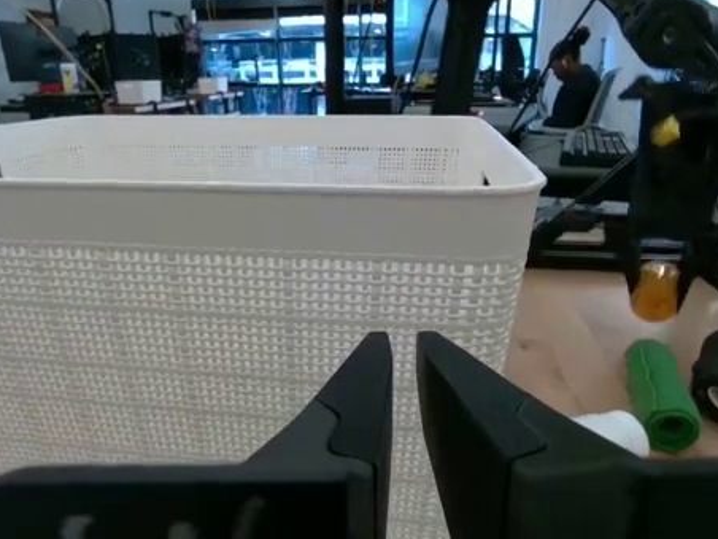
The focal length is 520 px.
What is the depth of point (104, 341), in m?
0.196
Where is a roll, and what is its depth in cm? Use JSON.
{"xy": [666, 411], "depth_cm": 34.5}
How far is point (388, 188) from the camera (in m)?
0.156
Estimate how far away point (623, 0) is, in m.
0.444
